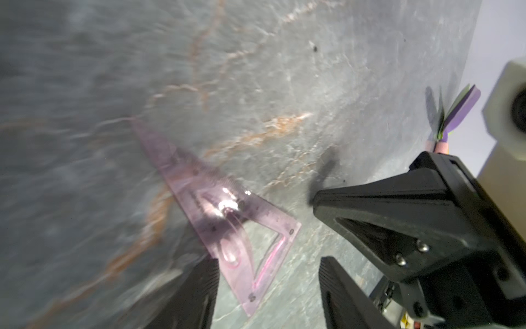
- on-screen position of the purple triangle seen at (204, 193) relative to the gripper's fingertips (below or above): above
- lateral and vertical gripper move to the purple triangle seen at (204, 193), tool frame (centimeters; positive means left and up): (2.8, 3.7)
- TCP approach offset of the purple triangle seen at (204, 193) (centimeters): 0.8
